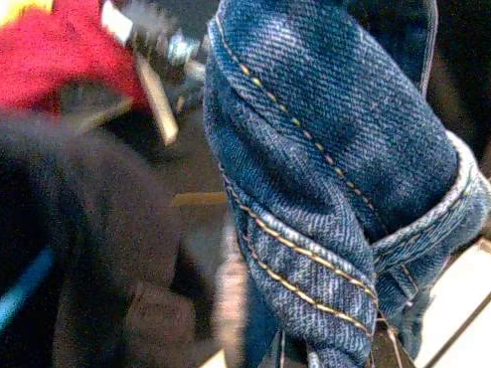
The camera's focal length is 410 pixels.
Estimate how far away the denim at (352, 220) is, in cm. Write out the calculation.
Physical size ~ 5.6 cm
Opposite edges: (243, 254), (484, 180)
Size in the image = sqrt((484 - 243)**2 + (254 - 180)**2) = 252 px
Distance = focal length * physical size / size in the image = 410 * 5.6 / 252 = 9.1 cm
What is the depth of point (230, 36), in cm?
8.0
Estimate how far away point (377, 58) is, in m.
0.078
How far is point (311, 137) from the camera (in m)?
0.080
